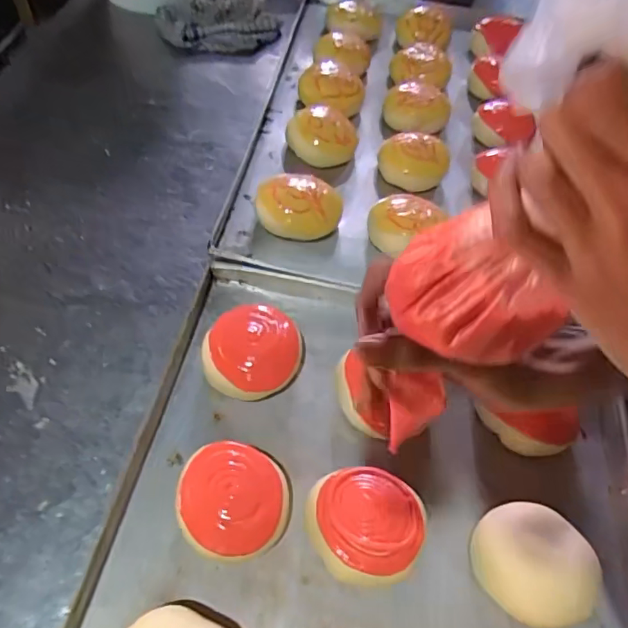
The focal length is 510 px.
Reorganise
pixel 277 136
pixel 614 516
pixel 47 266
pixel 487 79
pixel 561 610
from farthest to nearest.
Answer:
pixel 487 79
pixel 277 136
pixel 47 266
pixel 614 516
pixel 561 610

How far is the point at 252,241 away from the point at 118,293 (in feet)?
0.528

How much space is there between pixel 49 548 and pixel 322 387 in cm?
27.3

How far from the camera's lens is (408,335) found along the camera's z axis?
0.874ft

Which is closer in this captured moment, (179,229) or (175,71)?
(179,229)

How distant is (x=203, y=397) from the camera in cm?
50.2

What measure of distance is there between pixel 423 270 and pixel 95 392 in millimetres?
386

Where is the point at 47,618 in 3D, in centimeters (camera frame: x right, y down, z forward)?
(-20.6, 23.5, 39.7)

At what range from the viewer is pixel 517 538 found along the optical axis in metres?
0.412

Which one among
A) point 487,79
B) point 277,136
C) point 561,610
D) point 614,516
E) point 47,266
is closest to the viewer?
point 561,610

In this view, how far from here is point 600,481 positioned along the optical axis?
491 millimetres

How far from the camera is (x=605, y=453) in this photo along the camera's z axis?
19.56 inches

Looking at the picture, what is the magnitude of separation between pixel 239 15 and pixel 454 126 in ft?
1.302

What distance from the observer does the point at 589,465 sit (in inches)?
19.69

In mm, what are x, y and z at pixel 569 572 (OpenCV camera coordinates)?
(196, 198, 394)

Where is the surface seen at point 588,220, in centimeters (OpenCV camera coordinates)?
(8.9, -3.0, 16.7)

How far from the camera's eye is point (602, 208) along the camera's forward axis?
161 mm

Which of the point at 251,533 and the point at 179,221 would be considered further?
the point at 179,221

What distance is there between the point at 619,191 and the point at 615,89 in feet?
0.095

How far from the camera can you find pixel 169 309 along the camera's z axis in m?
0.556

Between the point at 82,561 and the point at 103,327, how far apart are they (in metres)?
0.225

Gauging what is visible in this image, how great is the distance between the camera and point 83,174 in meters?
0.674

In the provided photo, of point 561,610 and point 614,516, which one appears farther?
point 614,516
